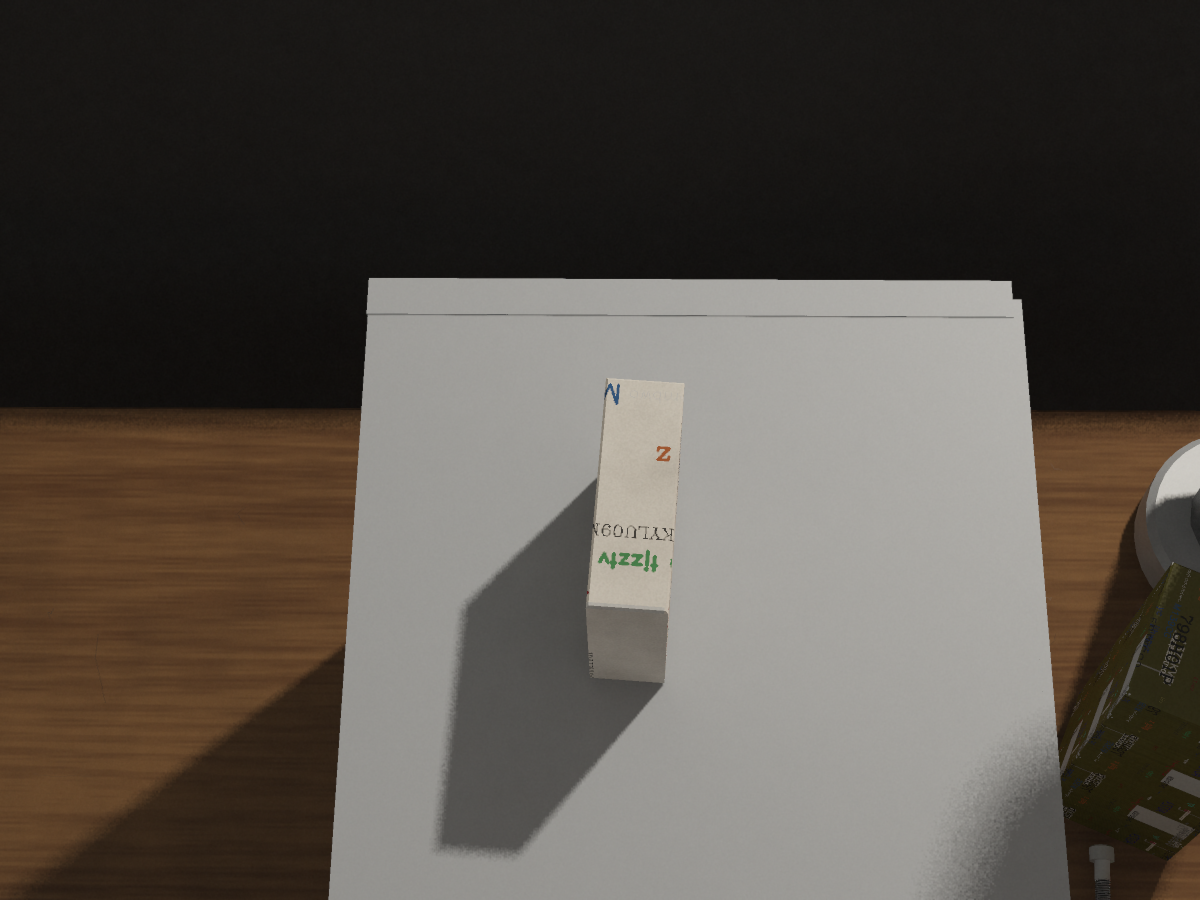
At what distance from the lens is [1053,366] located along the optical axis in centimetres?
134.0

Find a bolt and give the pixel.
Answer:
(1102, 869)

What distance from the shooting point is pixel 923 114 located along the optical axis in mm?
1063

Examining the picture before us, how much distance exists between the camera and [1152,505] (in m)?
1.063

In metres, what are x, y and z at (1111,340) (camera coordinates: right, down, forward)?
(0.335, -0.072, 1.304)

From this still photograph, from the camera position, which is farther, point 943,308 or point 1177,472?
point 1177,472

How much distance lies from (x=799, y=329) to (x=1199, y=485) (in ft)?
1.269

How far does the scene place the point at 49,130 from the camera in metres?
1.086

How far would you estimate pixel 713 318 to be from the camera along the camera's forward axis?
2.542ft

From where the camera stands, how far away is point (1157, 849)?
101.0 centimetres

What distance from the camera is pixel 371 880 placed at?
2.260 feet

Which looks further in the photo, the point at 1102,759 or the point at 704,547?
the point at 1102,759

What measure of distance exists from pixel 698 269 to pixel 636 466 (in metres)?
0.569

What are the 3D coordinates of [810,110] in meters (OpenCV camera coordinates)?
(0.112, -0.181, 1.061)

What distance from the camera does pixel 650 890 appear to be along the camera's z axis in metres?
0.686

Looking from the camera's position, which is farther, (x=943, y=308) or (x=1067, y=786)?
(x=1067, y=786)

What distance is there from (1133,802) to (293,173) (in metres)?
0.564

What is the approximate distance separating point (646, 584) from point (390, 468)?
0.144 m
